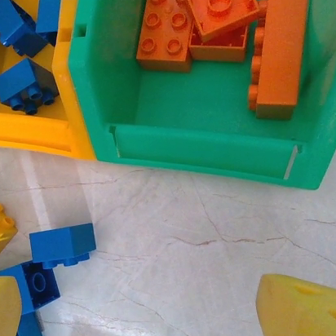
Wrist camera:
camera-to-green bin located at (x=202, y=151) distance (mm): 163
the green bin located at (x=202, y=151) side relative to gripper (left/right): right
